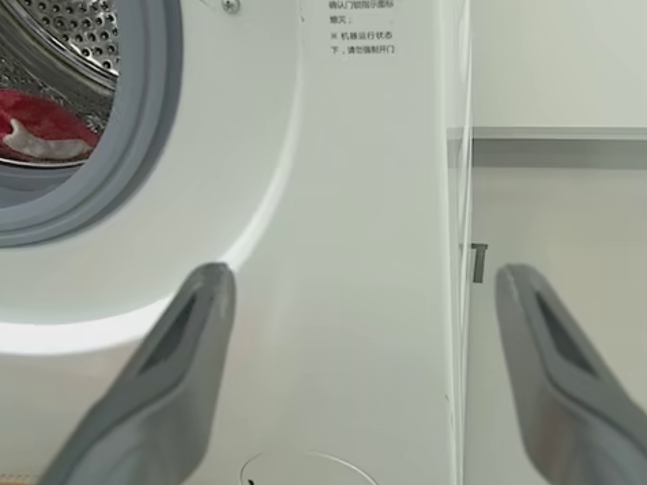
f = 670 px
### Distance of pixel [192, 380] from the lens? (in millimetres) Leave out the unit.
81

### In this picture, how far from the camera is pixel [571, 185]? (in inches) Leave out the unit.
36.4

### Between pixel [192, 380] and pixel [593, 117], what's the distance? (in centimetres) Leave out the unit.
93.0

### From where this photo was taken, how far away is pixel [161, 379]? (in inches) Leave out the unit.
3.1

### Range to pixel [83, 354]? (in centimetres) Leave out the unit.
43.4

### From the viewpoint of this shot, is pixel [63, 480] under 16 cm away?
yes

